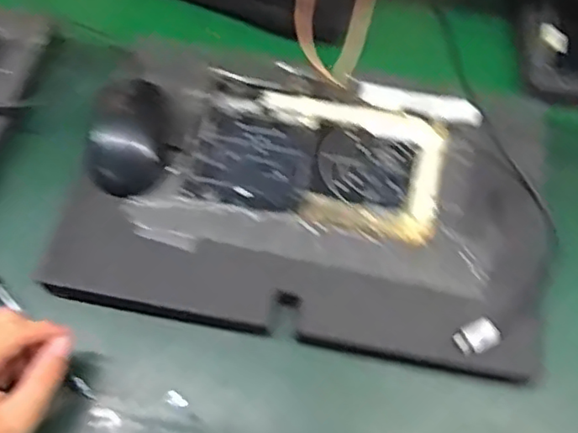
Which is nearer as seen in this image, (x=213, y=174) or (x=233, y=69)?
(x=213, y=174)

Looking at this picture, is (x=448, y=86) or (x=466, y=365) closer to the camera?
(x=466, y=365)

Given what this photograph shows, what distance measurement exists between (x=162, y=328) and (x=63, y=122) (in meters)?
0.20

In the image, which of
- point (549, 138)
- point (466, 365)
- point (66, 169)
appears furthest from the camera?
point (549, 138)

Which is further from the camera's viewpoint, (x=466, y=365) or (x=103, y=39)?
(x=103, y=39)

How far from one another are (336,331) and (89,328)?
0.19m

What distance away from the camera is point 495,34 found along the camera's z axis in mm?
639

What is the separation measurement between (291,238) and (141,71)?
0.21 m

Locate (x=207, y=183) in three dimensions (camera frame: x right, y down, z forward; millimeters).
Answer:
(-69, -28, 514)

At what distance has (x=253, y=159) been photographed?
1.735 ft

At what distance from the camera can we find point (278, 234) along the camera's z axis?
49.0cm

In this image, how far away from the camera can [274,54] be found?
0.59 metres

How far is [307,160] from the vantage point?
0.53 m

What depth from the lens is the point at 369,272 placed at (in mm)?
473

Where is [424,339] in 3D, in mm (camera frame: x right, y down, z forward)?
(101, 91, 456)

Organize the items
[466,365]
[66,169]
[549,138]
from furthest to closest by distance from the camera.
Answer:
1. [549,138]
2. [66,169]
3. [466,365]

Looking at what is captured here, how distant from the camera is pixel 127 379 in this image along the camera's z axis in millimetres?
460

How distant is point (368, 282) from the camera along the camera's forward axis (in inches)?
18.55

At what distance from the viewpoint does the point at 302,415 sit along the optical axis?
0.46 metres

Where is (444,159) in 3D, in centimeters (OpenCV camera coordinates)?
(13.5, -5.0, 53.1)

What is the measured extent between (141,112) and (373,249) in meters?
0.23

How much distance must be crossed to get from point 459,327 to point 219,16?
1.304 feet

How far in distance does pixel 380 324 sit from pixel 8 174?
327 mm
